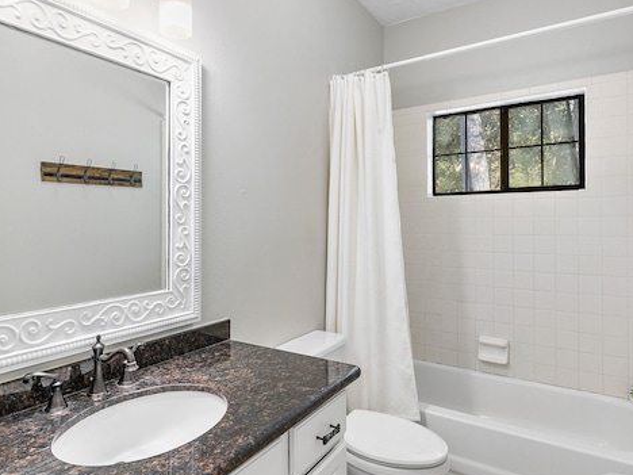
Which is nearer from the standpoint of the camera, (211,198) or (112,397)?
(112,397)

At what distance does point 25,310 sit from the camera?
1.05m

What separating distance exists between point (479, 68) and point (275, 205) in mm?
1655

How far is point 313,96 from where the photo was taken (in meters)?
2.09

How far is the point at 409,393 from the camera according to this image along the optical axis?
207 cm

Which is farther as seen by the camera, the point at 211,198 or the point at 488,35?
the point at 488,35

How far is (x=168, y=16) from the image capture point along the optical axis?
1.24 metres

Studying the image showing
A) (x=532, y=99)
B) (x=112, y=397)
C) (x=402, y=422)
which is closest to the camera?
(x=112, y=397)

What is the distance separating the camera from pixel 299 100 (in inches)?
78.6

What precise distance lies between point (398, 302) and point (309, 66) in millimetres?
1316

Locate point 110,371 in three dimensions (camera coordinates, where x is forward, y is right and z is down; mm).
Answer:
(1204, -595, 385)

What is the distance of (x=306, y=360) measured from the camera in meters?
1.33

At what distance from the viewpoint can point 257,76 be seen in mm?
1746

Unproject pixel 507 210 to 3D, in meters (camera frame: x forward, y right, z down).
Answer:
(2.41, 1.19, -0.17)

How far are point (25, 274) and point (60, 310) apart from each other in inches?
5.0

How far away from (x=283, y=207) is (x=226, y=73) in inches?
25.2

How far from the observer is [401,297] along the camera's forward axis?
6.77ft

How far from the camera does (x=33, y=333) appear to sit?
41.4 inches

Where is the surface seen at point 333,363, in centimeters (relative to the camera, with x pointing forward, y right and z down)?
(130, 6, 40)

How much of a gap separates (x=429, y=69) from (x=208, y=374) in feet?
7.78

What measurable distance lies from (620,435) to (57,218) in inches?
106

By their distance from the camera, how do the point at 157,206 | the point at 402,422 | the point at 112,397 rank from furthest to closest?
the point at 402,422 → the point at 157,206 → the point at 112,397

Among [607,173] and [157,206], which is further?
[607,173]
